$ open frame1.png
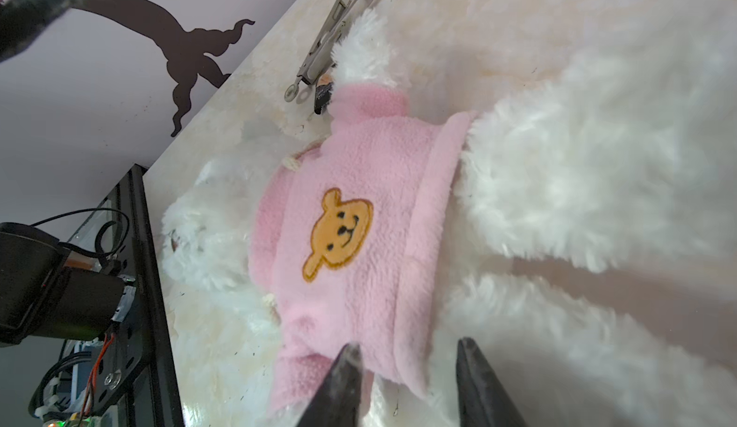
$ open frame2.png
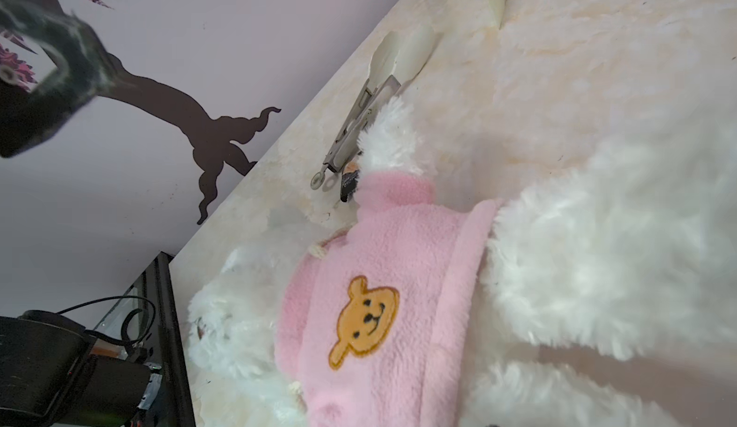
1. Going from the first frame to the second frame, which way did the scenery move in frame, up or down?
down
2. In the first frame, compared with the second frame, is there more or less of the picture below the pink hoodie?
more
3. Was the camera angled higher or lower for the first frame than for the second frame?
lower
